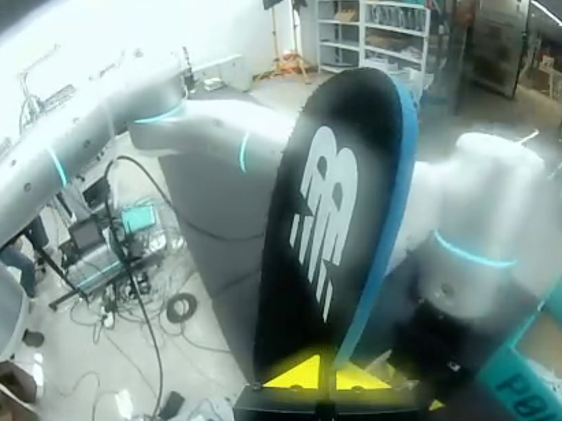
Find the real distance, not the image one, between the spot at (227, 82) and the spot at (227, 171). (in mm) 3777
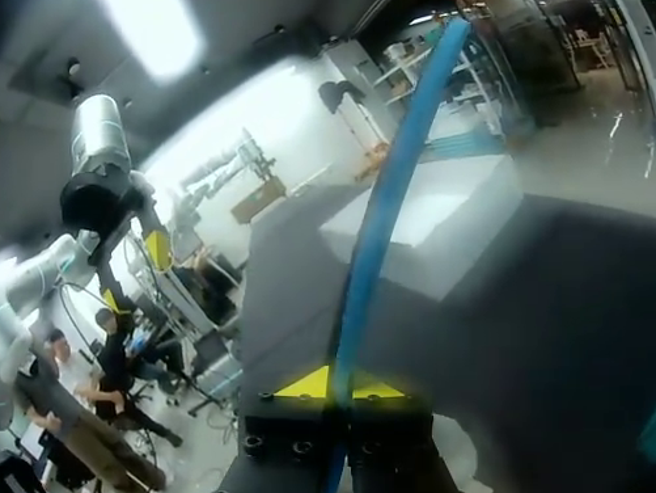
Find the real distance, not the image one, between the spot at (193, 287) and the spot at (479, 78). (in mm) 4289
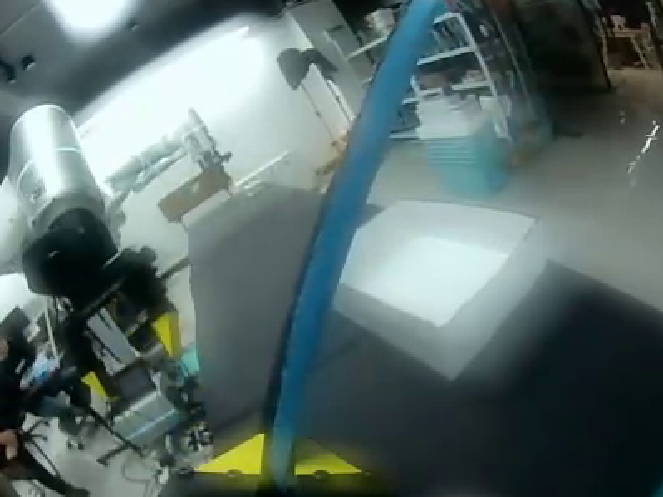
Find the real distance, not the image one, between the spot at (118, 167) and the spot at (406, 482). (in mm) 1497
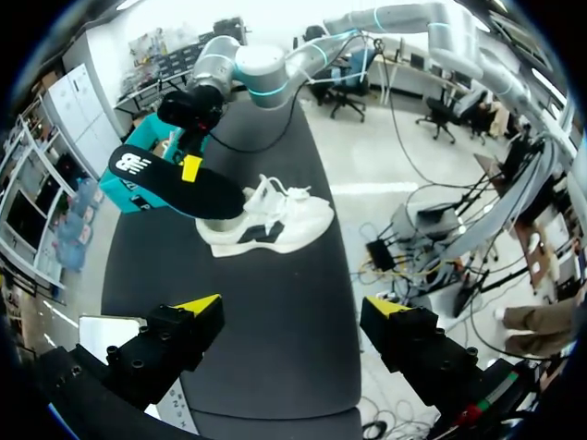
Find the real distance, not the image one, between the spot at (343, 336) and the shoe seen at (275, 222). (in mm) 263
